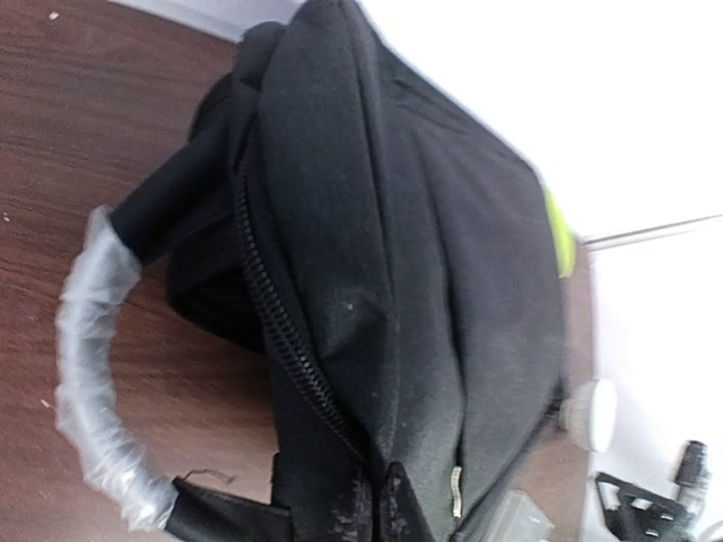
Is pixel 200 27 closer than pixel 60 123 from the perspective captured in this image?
No

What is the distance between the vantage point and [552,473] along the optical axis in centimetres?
50.7

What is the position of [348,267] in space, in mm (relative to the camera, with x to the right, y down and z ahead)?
(-7, -5, 122)

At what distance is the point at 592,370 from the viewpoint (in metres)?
0.654

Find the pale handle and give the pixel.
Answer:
[84,361]

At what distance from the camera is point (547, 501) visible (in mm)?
489

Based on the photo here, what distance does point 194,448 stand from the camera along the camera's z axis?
21.0 centimetres

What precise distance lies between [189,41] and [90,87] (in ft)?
0.296

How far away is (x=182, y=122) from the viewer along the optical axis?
23.2 centimetres

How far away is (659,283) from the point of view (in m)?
0.634

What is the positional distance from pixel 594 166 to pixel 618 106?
0.456ft

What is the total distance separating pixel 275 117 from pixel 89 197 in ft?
0.503

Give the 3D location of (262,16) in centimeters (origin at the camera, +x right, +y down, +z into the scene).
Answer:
(-9.3, -22.8, 26.2)

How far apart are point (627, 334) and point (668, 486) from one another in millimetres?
340

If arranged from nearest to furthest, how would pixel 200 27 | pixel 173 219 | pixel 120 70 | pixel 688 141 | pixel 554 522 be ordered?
pixel 173 219 < pixel 120 70 < pixel 200 27 < pixel 688 141 < pixel 554 522

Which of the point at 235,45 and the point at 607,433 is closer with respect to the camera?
the point at 235,45

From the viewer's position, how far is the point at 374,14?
0.266 metres

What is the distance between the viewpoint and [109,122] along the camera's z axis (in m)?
0.197
